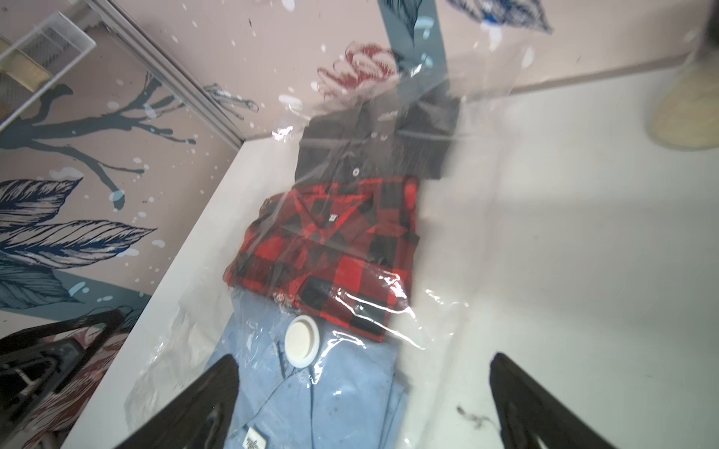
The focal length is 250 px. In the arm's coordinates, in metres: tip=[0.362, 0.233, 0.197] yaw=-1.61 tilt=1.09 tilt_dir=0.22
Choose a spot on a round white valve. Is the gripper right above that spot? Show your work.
Round white valve: at (303, 332)
Going straight down, the gripper lands at: (447, 385)
Error right in the image: about -0.148 m
Error up in the image: about 0.048 m
Image right, in the arm's axes = (cos(yaw), sin(yaw)) = (cos(-1.61), sin(-1.61)) = (-0.039, -0.999)
Image up, in the arm's axes = (-sin(yaw), cos(yaw)) = (0.999, -0.039)
Move = error right * image right + error up * image up = -0.148 * (-0.039, -0.999) + 0.048 * (0.999, -0.039) = (0.054, 0.146) m
Target = tip + move = (0.362, 0.233) + (0.054, 0.146) = (0.416, 0.379) m
Length of the move = sqrt(0.054^2 + 0.146^2) = 0.156 m
Lined up (within 0.02 m)? 0.156 >= 0.02, so no
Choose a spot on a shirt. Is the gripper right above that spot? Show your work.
Shirt: at (325, 256)
Going straight down, the gripper lands at: (447, 385)
Error right in the image: about -0.127 m
Error up in the image: about 0.137 m
Image right, in the arm's axes = (cos(yaw), sin(yaw)) = (cos(-1.61), sin(-1.61)) = (-0.039, -0.999)
Image up, in the arm's axes = (-sin(yaw), cos(yaw)) = (0.999, -0.039)
Move = error right * image right + error up * image up = -0.127 * (-0.039, -0.999) + 0.137 * (0.999, -0.039) = (0.142, 0.122) m
Target = tip + move = (0.362, 0.233) + (0.142, 0.122) = (0.504, 0.355) m
Length of the move = sqrt(0.142^2 + 0.122^2) = 0.187 m
Lined up (within 0.02 m)? 0.187 >= 0.02, so no
